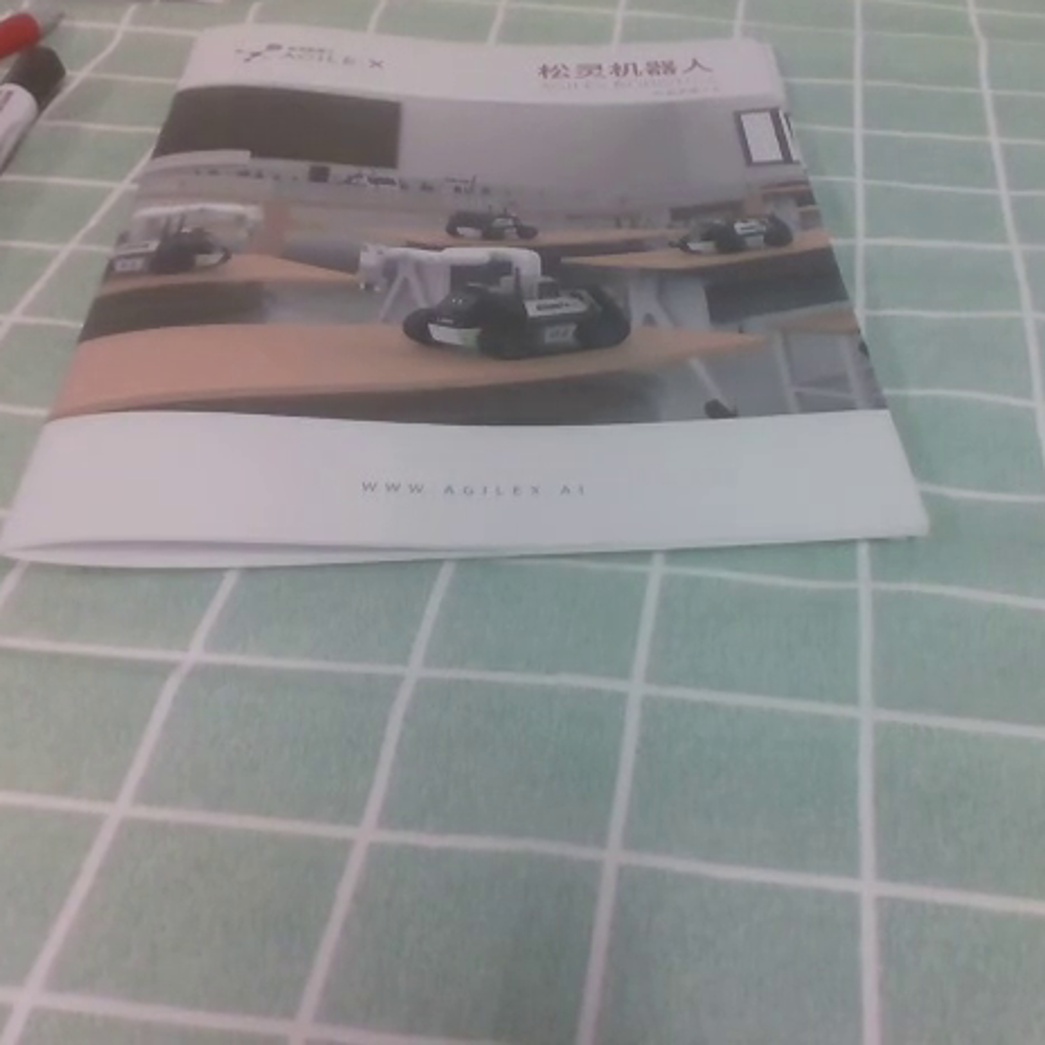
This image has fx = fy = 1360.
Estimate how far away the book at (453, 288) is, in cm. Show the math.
Actual size ≈ 21.0 cm
Endpoints: (94, 300), (842, 277)
Apparent size = √((842 − 94)² + (300 − 277)²) = 748 px
Distance = focal length × actual size ÷ apparent size = 1360 × 21.0 ÷ 748 = 38.2 cm
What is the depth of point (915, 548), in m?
0.317
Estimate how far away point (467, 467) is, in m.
0.332
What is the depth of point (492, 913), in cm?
24.3
